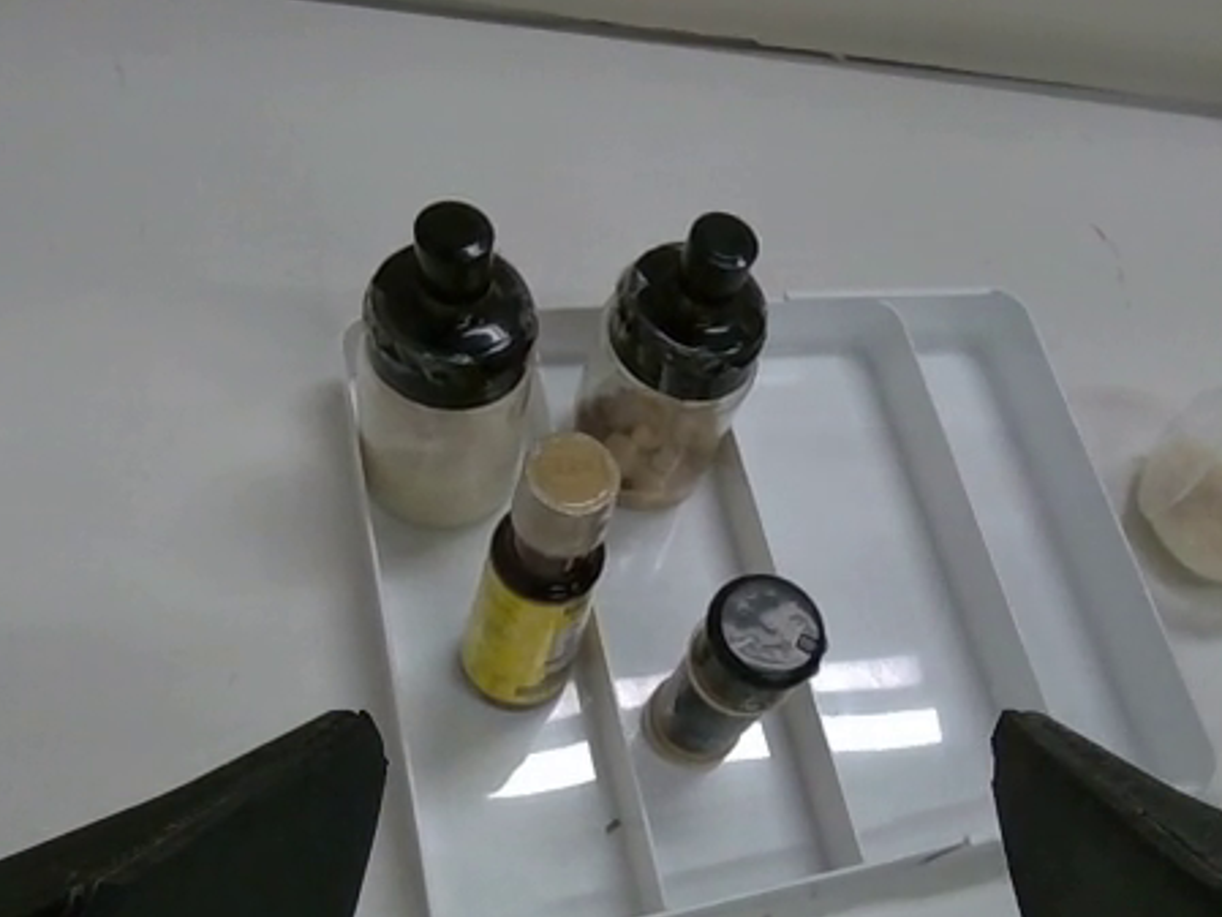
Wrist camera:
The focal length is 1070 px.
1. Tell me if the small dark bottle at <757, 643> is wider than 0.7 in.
yes
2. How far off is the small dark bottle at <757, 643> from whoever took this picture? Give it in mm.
In this image, the depth of the small dark bottle at <757, 643> is roughly 345 mm.
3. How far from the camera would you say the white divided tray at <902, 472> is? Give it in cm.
In this image, the depth of the white divided tray at <902, 472> is roughly 52.5 cm.
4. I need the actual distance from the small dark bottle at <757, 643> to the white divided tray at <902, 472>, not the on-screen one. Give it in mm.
Between the small dark bottle at <757, 643> and the white divided tray at <902, 472>, the distance is 211 mm.
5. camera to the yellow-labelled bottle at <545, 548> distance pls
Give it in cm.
The distance from the camera to the yellow-labelled bottle at <545, 548> is 31.1 cm.
